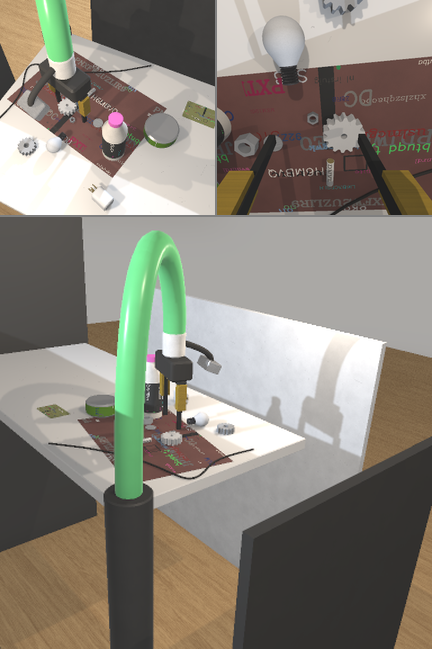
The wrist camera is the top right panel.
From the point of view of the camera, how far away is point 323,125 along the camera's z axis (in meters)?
0.176

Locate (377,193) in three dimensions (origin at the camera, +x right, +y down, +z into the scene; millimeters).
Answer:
(81, 135, 231)

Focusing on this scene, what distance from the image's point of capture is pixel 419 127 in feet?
0.609

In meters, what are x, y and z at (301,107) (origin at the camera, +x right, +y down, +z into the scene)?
(-0.028, -0.001, 0.167)

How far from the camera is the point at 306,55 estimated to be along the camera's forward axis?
145 mm

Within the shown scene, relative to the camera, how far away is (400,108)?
17.4 centimetres

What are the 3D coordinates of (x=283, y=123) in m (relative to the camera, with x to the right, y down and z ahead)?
(-0.053, 0.021, 0.174)

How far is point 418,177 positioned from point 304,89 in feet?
0.688

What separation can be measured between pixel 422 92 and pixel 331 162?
5.35 inches

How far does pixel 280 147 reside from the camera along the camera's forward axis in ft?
0.608

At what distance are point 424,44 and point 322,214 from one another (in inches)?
11.33

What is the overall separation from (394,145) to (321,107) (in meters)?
0.111

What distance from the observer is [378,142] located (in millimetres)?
192

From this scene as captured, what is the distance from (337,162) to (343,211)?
0.364 feet

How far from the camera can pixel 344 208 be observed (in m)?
0.237

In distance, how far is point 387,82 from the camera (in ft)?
0.527

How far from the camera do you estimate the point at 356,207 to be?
0.797ft
